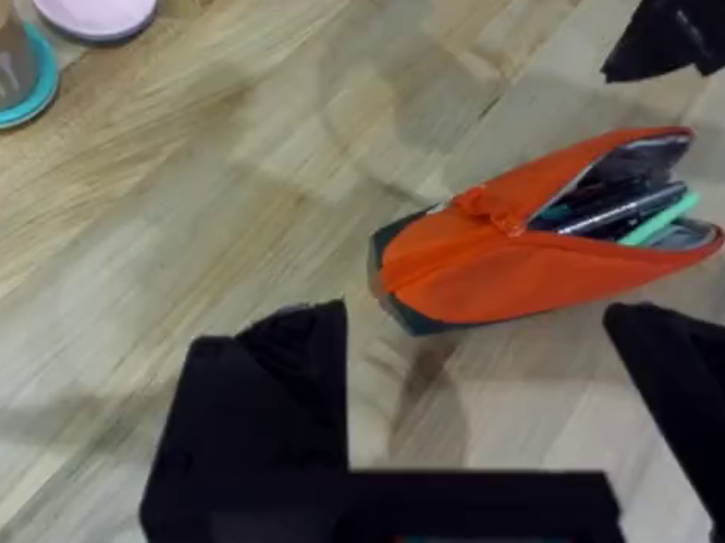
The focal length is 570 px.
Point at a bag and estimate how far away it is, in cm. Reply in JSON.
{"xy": [475, 269], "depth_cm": 31.8}
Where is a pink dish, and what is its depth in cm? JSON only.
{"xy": [101, 13], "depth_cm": 37.9}
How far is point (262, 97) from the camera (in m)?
0.402
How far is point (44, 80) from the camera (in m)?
0.351
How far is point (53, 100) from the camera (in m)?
0.364
